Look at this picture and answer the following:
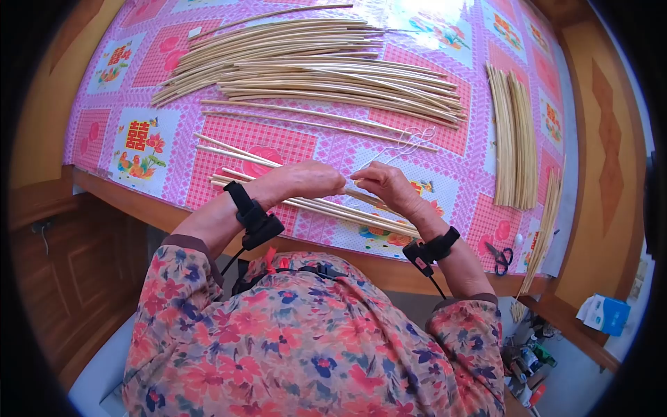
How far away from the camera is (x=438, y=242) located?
0.32 meters

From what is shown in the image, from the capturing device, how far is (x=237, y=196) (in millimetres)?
273

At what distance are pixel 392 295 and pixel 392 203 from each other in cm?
164.1

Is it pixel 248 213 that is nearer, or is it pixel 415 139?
pixel 248 213

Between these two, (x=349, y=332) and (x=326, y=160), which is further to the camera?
(x=326, y=160)

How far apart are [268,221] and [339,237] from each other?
0.711 feet

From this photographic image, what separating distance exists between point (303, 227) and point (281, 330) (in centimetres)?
32.0

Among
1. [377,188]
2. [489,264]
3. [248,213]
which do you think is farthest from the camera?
[489,264]

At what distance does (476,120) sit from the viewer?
0.49m

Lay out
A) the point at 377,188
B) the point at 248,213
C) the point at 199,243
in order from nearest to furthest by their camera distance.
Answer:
1. the point at 199,243
2. the point at 248,213
3. the point at 377,188

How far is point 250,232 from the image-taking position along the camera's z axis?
308 millimetres

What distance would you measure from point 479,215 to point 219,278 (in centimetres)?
67.1

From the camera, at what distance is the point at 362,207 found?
49.6cm

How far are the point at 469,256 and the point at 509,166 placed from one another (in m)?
0.48

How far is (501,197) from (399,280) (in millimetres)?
425

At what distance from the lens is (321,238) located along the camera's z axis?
49.1 centimetres

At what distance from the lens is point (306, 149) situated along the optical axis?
464 millimetres

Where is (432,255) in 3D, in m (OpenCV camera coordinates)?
(0.172, 0.086, 0.340)

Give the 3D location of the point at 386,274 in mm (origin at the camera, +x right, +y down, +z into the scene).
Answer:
(137, 177, 528)

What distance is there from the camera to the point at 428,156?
492 millimetres

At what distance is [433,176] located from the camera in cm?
50.1

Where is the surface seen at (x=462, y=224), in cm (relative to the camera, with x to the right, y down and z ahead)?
(36.5, 5.1, 53.0)

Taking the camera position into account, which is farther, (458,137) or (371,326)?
(458,137)
